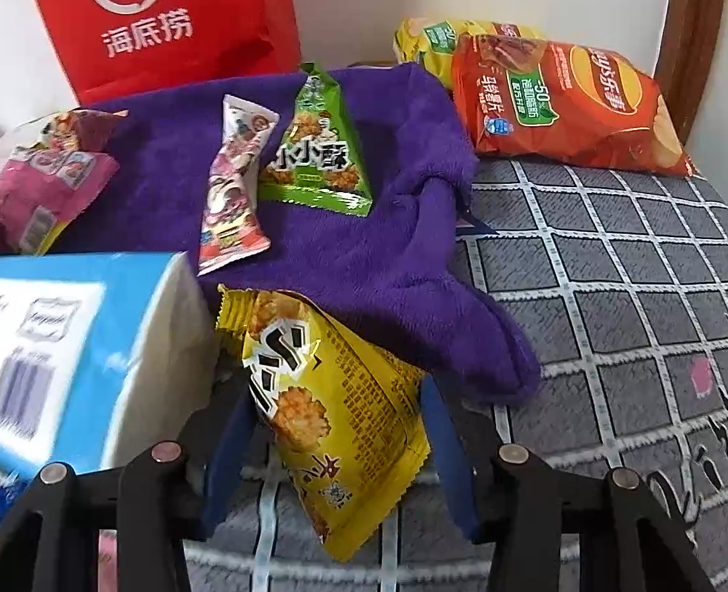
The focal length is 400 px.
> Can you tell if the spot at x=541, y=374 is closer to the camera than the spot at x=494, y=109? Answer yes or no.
Yes.
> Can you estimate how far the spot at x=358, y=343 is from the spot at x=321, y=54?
Approximately 385 millimeters.
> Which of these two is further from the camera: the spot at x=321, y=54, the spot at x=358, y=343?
The spot at x=321, y=54.
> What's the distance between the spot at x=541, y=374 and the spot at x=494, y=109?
Approximately 162 millimeters.
